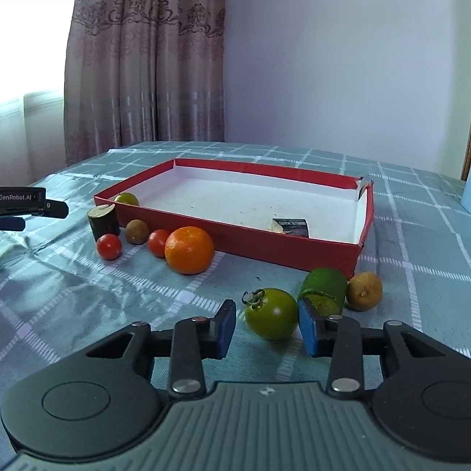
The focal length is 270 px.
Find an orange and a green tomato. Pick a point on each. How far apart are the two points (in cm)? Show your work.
Orange: at (190, 250), depth ≈ 21.4 cm
Green tomato: at (272, 309), depth ≈ 13.5 cm
Offset across the image ≈ 7.1 cm
Depth offset = 21.4 - 13.5 = 7.9 cm
Distance = √(offset across the image² + depth offset²) = √(7.1² + 7.9²) = 10.6 cm
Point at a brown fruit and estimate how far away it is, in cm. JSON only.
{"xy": [137, 231], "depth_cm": 25.6}
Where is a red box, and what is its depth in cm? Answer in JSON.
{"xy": [234, 200], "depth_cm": 36.1}
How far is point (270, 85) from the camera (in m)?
1.159
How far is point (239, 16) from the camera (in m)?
1.044
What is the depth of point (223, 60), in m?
1.216
